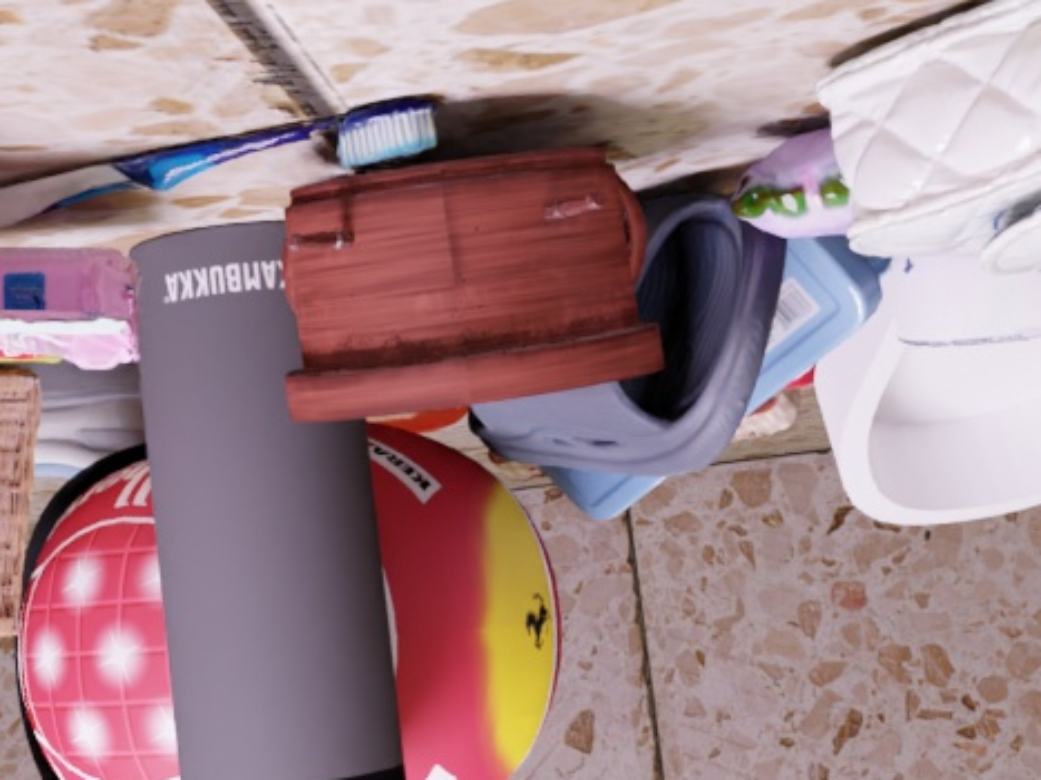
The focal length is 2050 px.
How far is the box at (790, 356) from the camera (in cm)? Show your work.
Opposite edges: (581, 510), (859, 256)
Physical size ≈ 16.2 cm
Size in pixels = sqrt((859 - 581)^2 + (510 - 256)^2) = 377 px
Depth = focal length * physical size / size in pixels = 2050 * 16.2 / 377 = 88.1 cm
